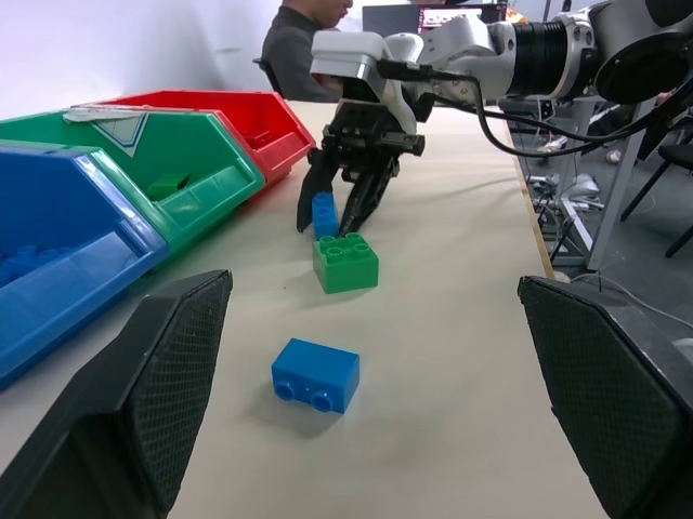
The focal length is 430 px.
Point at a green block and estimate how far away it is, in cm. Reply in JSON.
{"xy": [344, 262], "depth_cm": 24.3}
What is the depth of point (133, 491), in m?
0.061
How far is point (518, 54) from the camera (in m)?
0.304
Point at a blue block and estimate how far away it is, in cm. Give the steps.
Position in the image: (314, 373)
Opposite edges: (308, 402), (322, 345)
Span in pixels = √((322 − 308)² + (402 − 345)²) = 59 px
Actual span ≈ 2.4 cm
Depth = focal length × actual span / span in pixels = 430 × 2.4 / 59 = 17.5 cm
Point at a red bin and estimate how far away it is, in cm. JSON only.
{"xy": [261, 121], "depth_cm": 43.6}
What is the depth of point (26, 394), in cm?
17.7
